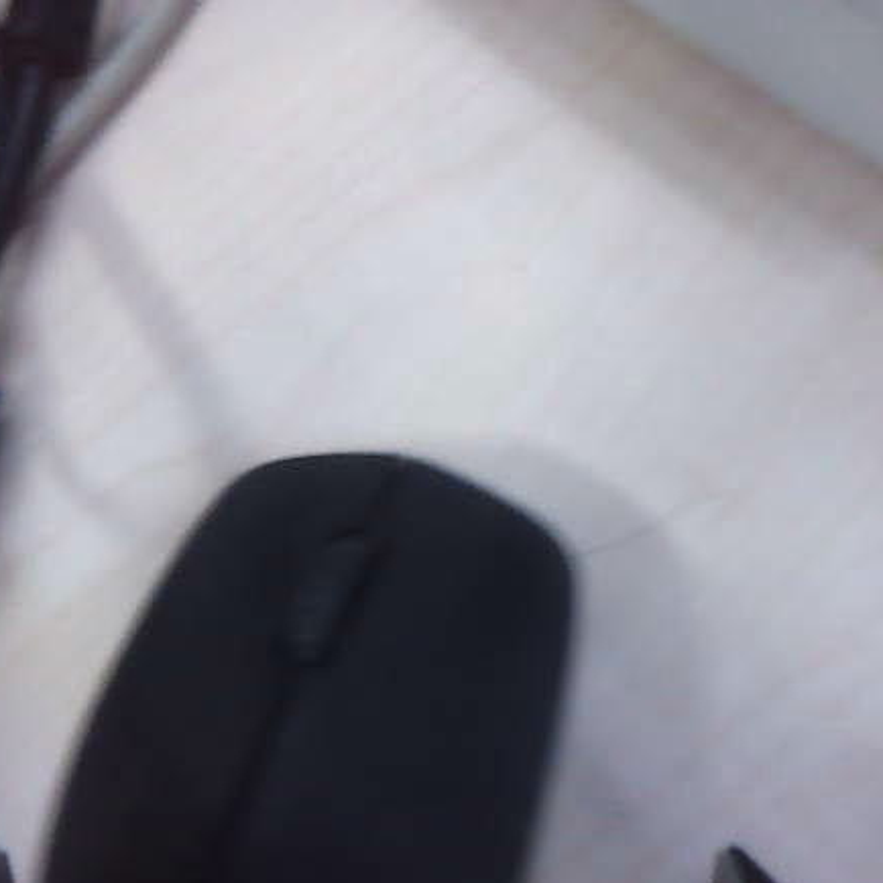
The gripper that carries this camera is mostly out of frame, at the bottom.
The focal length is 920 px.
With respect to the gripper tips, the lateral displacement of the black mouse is 0.007 meters left.
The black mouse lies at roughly 0.106 meters from the camera.
